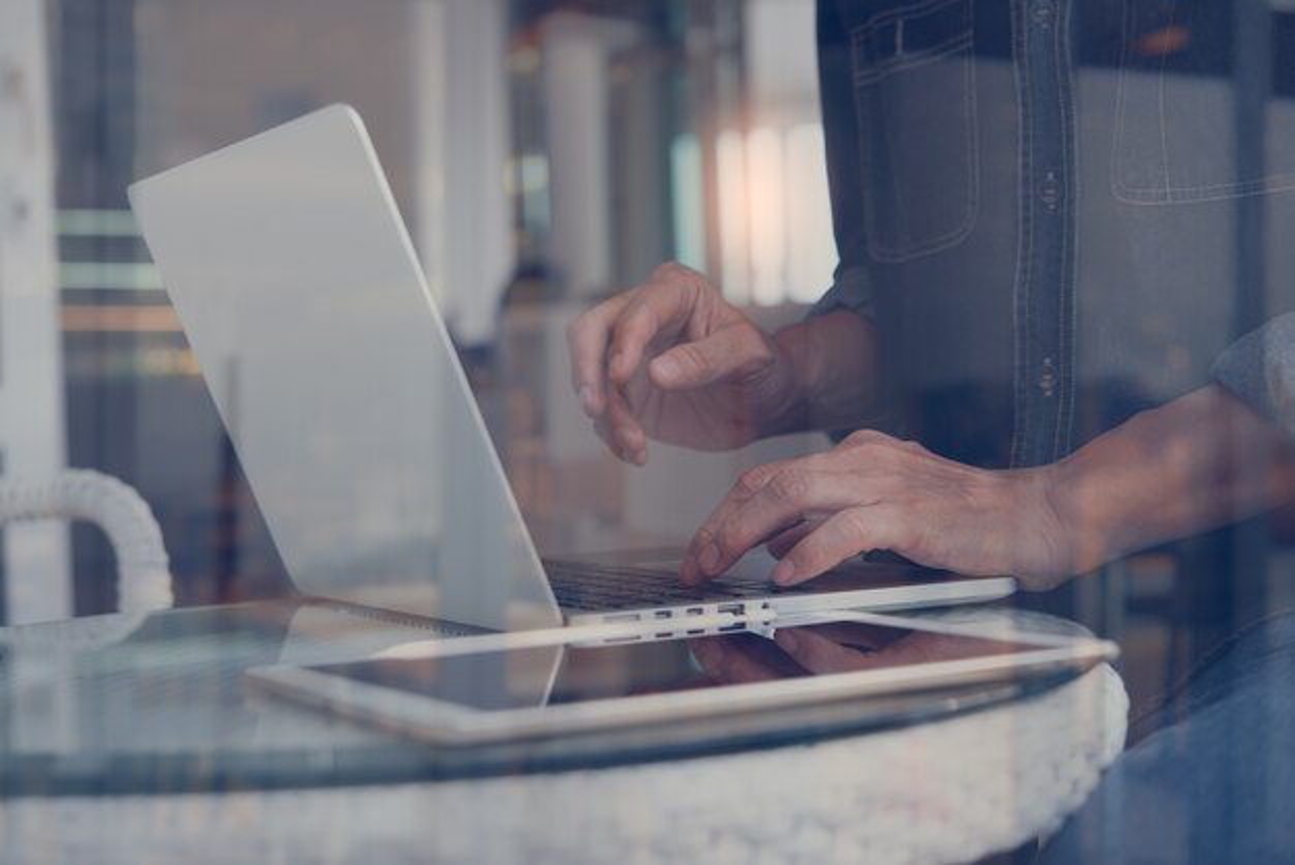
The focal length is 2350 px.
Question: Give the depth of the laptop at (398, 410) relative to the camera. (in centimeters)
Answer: 86.1 cm

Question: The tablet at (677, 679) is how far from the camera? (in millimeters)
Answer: 731 mm

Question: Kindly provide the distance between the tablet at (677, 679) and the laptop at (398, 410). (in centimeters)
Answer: 18.5 cm

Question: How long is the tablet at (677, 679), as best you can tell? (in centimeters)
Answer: 26.9 cm

